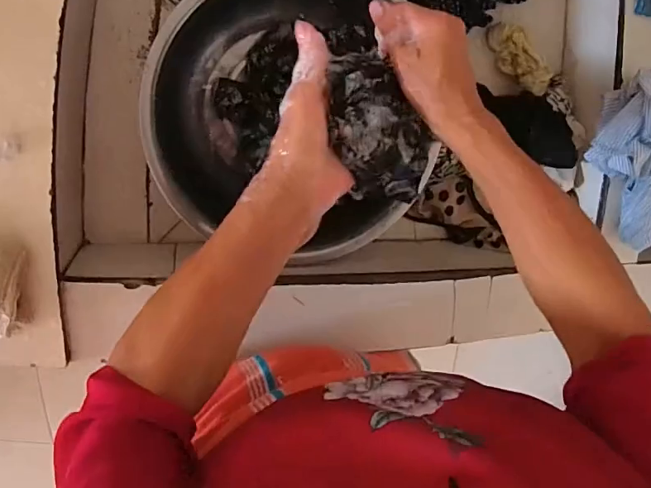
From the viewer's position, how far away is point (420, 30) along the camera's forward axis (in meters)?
0.36

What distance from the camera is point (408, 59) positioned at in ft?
1.19

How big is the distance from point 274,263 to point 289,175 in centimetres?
6.2

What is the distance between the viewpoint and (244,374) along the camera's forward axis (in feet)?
1.53

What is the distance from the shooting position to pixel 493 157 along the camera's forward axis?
35.5 cm

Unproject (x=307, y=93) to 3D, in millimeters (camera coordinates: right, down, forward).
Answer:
(-14, -106, 348)

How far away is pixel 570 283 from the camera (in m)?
0.32

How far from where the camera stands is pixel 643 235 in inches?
23.50

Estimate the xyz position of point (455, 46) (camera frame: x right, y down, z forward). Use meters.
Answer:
(0.096, -0.149, 0.353)

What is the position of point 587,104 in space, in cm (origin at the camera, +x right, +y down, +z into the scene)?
(38.3, -20.4, 65.7)

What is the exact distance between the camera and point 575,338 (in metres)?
0.33

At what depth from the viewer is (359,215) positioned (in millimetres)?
601

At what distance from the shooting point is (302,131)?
34.8 cm

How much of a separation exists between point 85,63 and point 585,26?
2.276ft
